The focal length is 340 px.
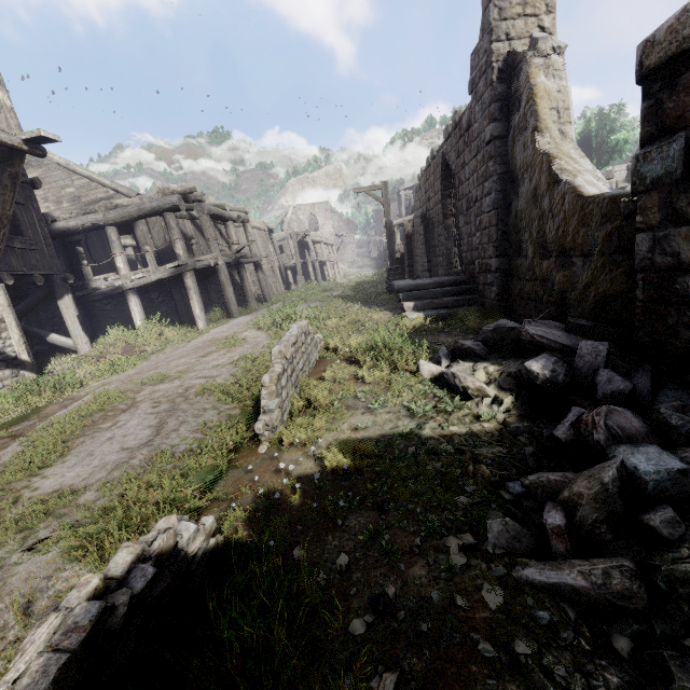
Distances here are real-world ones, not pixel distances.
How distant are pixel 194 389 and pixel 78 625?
192 inches

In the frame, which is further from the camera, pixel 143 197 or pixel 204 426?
pixel 143 197

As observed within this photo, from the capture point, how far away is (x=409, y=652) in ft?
6.97

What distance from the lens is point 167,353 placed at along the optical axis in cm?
938

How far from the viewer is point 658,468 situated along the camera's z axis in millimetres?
2465

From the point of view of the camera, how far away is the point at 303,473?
152 inches

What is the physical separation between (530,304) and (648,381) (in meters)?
3.75

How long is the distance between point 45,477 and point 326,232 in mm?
53579

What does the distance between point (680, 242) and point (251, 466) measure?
16.3ft

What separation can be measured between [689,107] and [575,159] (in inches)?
122

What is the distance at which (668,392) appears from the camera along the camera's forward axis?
3.59 metres

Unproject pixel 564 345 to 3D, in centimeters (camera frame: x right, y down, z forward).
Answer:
(296, 1, 465)

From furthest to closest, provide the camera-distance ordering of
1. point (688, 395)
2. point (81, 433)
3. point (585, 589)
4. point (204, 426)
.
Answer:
point (81, 433), point (204, 426), point (688, 395), point (585, 589)

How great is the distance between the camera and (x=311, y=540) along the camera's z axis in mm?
2996

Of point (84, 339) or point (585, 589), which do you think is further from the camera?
point (84, 339)

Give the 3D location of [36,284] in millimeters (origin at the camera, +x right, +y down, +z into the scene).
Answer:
(-9044, -1784, 10102)

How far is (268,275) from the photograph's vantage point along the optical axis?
26797 mm

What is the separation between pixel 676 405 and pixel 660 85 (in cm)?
313

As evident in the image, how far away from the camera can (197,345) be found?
9695mm

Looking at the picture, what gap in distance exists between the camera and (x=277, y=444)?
4480 millimetres

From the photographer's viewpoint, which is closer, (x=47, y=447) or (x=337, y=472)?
(x=337, y=472)

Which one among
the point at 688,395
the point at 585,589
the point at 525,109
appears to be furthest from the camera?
the point at 525,109

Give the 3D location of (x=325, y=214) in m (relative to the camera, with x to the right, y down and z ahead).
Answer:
(-3.10, -20.35, 53.59)
